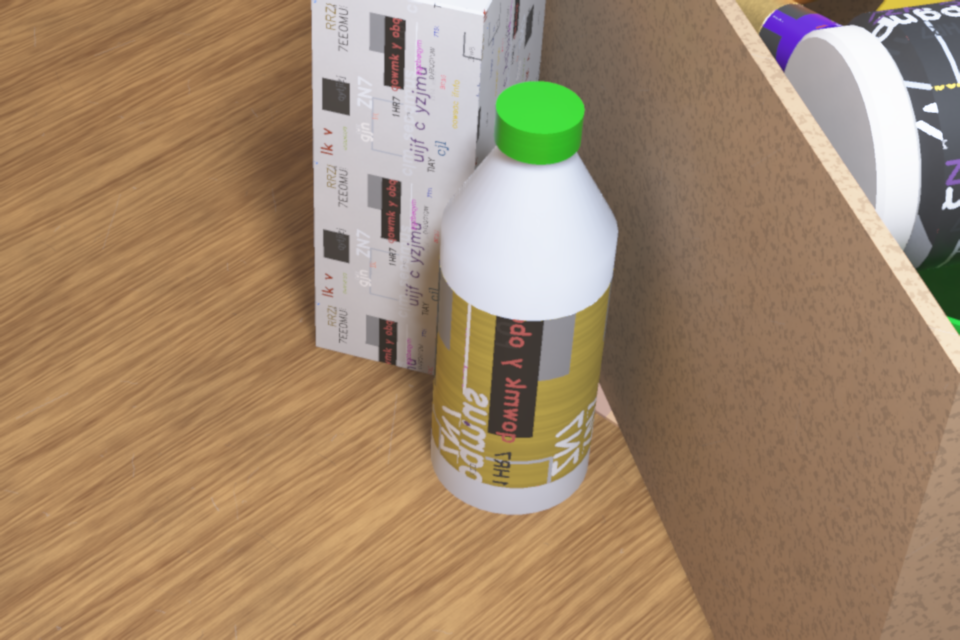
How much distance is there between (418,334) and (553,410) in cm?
9.6

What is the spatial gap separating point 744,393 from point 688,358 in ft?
0.168

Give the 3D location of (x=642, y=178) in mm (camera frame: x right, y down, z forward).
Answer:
(60, -52, 686)

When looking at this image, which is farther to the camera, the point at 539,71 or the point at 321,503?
the point at 539,71

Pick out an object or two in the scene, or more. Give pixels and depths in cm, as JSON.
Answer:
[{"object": "jar", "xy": [894, 118], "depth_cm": 57.5}]

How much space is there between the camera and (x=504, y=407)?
26.96 inches

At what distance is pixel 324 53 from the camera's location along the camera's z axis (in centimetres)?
68.6

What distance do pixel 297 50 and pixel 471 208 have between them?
0.326 m

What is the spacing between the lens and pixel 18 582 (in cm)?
68.7

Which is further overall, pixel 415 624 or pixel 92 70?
pixel 92 70

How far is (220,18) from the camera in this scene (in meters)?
0.965

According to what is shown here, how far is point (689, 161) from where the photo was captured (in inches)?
25.04

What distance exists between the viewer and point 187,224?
842mm

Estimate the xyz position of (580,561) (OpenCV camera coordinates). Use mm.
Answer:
(38, 91, 708)

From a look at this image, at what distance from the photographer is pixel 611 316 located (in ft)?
2.453

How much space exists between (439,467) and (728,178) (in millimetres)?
190

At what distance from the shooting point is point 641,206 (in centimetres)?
69.2

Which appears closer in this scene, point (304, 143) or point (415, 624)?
point (415, 624)
